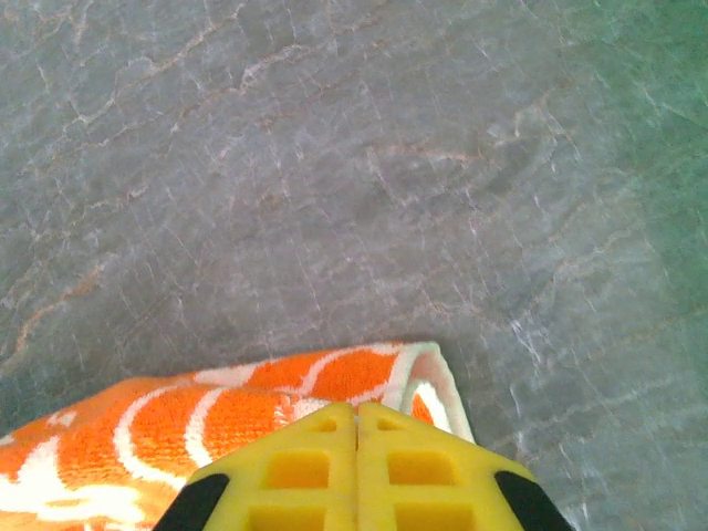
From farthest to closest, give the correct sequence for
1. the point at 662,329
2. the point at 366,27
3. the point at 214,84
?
the point at 214,84, the point at 366,27, the point at 662,329

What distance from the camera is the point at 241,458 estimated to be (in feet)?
0.223

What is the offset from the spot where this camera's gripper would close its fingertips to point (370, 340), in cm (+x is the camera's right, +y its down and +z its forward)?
(0.5, 0.0, 10.0)

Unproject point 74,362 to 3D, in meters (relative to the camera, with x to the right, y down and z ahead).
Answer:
(-0.168, 0.059, 0.254)

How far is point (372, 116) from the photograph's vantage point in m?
0.201

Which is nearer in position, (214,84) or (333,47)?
(333,47)

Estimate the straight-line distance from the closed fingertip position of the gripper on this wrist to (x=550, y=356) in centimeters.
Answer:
10.5

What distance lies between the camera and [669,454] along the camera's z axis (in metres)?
0.153

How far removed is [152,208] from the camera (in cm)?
24.2

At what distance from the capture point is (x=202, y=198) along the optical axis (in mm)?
230

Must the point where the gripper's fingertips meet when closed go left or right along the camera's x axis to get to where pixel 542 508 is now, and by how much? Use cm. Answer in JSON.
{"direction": "right", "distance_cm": 2.3}

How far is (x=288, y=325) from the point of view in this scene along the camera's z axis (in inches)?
8.18

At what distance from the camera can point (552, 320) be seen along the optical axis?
169 mm

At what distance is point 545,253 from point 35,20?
35.2 cm

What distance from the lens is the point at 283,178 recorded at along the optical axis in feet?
0.703

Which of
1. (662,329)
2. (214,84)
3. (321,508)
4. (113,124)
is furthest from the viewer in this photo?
(113,124)

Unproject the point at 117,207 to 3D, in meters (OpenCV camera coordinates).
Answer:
(-0.141, -0.032, 0.251)

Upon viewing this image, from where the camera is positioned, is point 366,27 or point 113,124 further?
point 113,124

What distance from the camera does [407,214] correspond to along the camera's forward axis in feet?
0.629

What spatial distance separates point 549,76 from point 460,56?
3.8 centimetres

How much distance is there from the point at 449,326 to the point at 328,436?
116mm

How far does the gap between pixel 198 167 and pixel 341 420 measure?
0.627ft

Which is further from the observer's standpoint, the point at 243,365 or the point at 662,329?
the point at 243,365

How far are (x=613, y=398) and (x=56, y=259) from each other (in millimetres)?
305

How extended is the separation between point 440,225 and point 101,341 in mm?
204

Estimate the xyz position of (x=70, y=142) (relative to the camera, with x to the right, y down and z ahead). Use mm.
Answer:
(-181, -75, 269)

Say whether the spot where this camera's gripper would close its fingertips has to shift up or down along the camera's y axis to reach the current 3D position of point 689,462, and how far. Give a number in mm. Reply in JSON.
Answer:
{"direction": "down", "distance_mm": 35}
